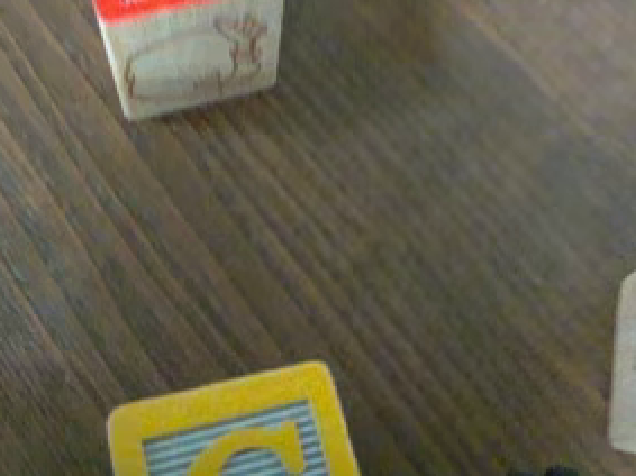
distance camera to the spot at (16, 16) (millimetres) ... 143
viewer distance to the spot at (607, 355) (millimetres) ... 133
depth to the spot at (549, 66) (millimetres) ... 152
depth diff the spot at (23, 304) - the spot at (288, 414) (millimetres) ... 31
